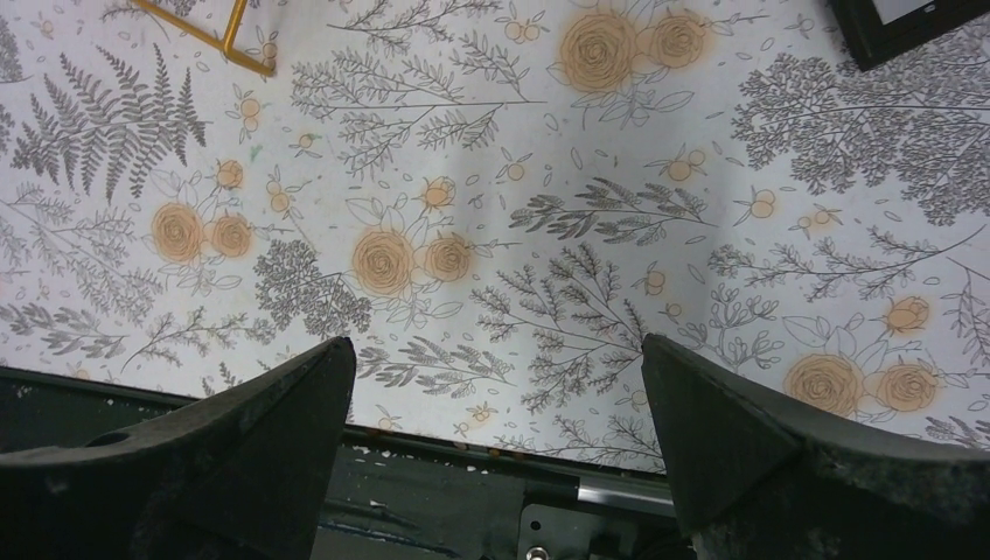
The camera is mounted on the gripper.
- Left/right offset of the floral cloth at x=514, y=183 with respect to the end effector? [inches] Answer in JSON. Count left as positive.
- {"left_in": -0.4}
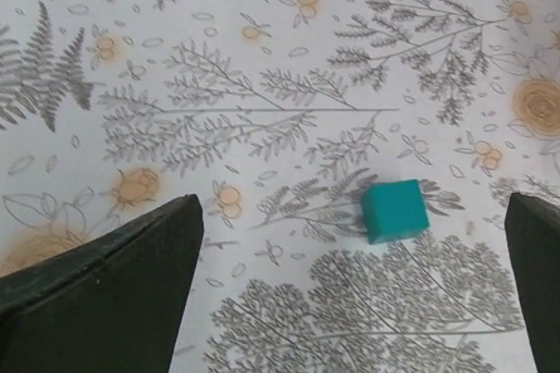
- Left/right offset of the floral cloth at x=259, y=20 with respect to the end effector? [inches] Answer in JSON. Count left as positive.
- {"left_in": 2.2}
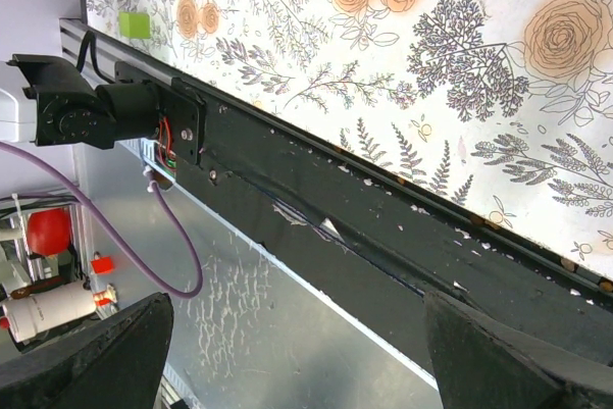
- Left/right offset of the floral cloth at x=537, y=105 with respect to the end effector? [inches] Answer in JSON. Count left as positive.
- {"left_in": -5.2}
